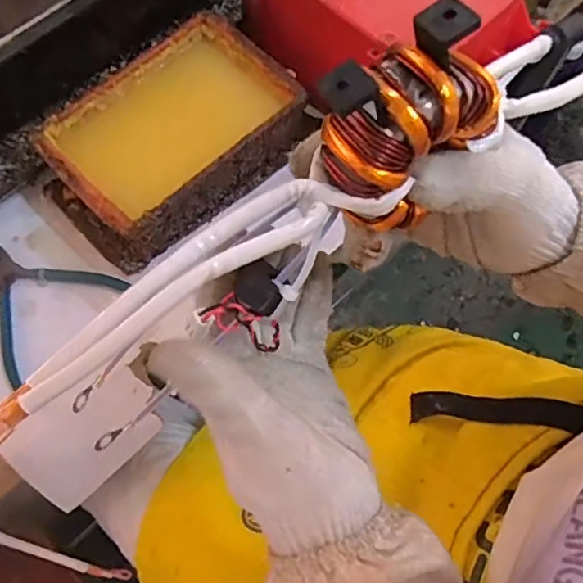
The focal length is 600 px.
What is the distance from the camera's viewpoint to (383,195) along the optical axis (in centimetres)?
25.2

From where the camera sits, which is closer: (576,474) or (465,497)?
(576,474)

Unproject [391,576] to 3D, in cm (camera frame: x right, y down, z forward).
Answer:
(4.3, 12.1, 25.3)

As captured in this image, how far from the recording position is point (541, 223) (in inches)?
11.46

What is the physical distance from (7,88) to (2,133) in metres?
0.044

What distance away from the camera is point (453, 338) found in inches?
22.28

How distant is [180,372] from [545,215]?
0.187 meters

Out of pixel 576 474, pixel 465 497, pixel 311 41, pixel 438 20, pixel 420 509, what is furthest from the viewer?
pixel 311 41

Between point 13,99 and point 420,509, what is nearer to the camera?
point 420,509

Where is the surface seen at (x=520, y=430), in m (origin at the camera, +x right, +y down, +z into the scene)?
(0.164, 0.100, 0.429)

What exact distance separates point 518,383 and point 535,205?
230mm

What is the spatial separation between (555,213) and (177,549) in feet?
1.225

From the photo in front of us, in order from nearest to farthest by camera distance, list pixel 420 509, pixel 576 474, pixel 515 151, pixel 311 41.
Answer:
pixel 515 151 → pixel 576 474 → pixel 420 509 → pixel 311 41

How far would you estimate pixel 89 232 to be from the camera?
0.524 metres

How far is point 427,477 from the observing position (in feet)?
1.505

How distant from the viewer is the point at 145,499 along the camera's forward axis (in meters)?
0.504

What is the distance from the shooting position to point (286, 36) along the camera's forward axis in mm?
529

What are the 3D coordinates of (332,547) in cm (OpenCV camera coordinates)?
(1.8, 11.1, 25.7)

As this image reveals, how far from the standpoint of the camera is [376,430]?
0.481 m

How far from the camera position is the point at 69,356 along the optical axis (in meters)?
0.238

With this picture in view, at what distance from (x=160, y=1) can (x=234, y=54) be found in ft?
0.357

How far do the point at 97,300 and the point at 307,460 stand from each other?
12.18 inches

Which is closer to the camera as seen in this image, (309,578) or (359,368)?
(309,578)
